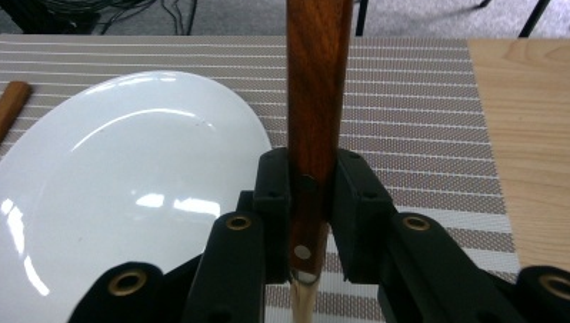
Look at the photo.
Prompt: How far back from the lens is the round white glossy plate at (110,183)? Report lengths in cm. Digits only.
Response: 21.7

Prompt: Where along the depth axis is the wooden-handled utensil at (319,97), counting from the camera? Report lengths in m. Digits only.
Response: 0.079

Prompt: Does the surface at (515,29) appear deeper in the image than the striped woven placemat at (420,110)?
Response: yes

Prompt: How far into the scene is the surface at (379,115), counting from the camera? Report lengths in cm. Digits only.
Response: 23.0

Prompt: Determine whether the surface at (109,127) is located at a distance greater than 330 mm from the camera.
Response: no

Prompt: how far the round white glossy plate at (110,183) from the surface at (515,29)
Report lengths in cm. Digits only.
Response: 132.7

